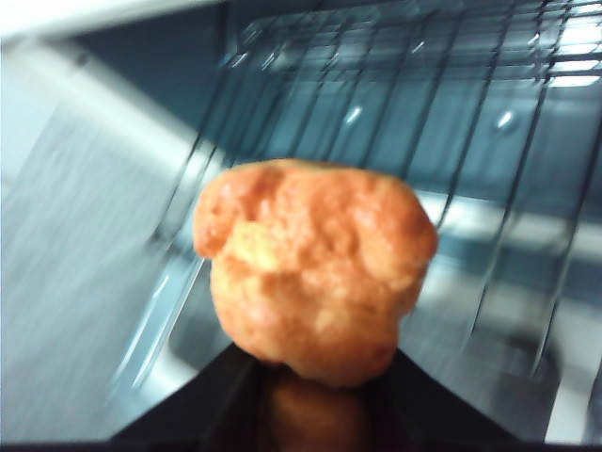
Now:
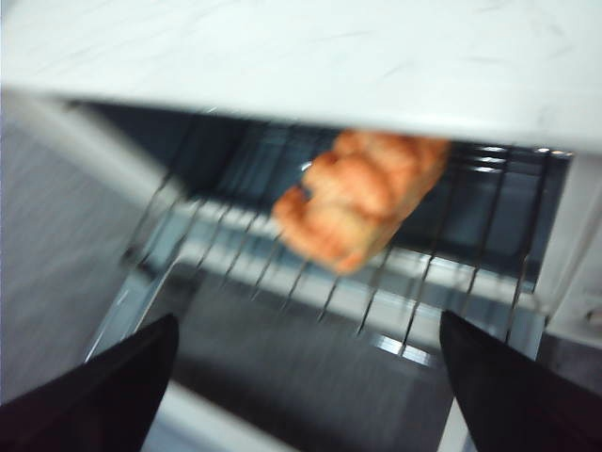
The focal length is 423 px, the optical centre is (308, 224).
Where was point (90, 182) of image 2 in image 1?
[144, 165]
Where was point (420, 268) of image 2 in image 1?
[498, 223]
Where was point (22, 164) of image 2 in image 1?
[87, 155]
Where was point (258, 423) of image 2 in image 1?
hidden
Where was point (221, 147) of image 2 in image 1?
[259, 108]
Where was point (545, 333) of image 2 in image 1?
out of view
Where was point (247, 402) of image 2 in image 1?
hidden
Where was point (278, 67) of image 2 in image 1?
out of view
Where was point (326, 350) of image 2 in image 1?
hidden
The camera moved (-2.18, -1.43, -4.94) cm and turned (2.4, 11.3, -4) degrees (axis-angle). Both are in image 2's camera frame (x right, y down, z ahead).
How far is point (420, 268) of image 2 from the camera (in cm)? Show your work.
In image 1: (498, 223)
Lens distortion: small
Without the rotation = (498, 223) rotated by (-2.4, -11.3, 4) degrees = (404, 250)
Parallax in y = 250 - 268 = -18 px
Pixels from centre = 250 - 224 = 26 px
Depth = (focal length * move down - pixels from centre * move ahead) / parallax = (423 * (-1.43) - 26 * (-4.94)) / (-18) = (-604.89 - (-128.44)) / (-18) = -476.45 / (-18) = 26.5 cm
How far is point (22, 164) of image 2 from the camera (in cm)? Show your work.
In image 1: (87, 155)
Lens distortion: small
Without the rotation = (87, 155) rotated by (-2.4, -11.3, 4) degrees = (-25, 145)
Parallax in x = -25 - 22 = -47 px
Pixels from centre = -25 - 308 = -333 px
Depth = (focal length * move right - pixels from centre * move ahead) / parallax = (423 * (-2.18) - (-333) * (-4.94)) / (-47) = (-922.14 - 1645.02) / (-47) = -2567.16 / (-47) = 54.6 cm
